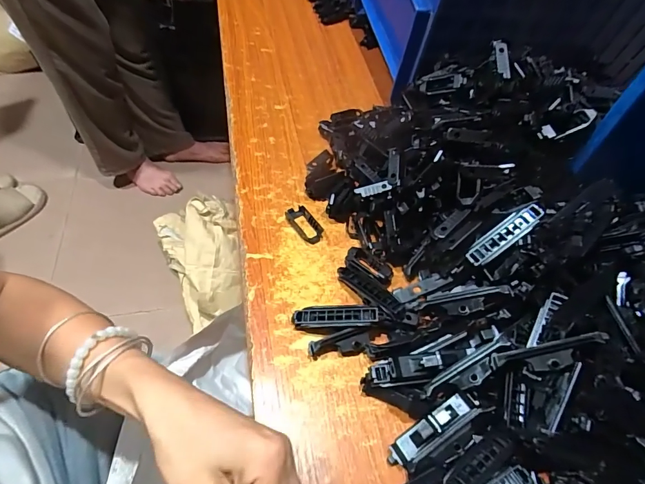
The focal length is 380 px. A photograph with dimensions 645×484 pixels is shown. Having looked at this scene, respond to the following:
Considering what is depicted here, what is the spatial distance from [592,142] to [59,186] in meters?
1.35

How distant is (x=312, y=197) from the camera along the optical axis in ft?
1.46

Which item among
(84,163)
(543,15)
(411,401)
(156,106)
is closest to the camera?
(411,401)

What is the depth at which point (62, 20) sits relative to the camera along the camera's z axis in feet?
2.46

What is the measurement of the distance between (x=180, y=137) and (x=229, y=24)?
0.59 metres

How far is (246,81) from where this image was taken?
22.38 inches

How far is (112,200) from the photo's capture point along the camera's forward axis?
115.1 cm

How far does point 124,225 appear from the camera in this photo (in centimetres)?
112.8

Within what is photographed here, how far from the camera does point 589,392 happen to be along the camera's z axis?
11.05 inches

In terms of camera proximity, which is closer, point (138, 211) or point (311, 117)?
point (311, 117)

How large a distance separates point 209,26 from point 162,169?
0.54 meters

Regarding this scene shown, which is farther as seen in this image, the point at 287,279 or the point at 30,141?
the point at 30,141

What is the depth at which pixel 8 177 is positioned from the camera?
1.09m

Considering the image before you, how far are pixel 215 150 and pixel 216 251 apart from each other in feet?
1.72

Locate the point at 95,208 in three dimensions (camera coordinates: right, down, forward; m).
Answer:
(-0.677, -0.101, 1.142)

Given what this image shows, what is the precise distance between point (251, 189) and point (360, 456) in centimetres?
29.5

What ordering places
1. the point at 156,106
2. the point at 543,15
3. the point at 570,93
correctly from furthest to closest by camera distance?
the point at 156,106
the point at 543,15
the point at 570,93

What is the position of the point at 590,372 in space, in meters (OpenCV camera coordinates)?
(0.200, 0.097, 0.285)

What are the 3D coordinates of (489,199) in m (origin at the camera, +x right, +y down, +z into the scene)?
(0.152, -0.038, 0.348)

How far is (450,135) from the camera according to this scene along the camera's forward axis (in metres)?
0.37

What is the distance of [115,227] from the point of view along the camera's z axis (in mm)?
1126

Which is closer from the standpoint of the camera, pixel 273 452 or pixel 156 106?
pixel 273 452

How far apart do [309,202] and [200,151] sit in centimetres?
90.9
